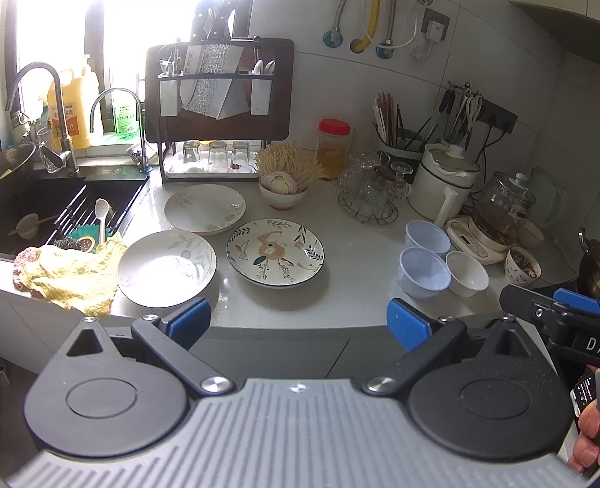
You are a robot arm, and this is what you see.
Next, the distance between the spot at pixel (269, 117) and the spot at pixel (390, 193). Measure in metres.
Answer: 0.355
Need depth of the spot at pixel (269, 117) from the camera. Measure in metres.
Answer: 0.658
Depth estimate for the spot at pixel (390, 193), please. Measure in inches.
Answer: 26.5
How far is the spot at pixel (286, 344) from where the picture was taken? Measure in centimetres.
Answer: 48.1
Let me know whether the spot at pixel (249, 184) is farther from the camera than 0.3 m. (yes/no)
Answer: Yes
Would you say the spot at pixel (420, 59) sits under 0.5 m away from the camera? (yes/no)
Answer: No
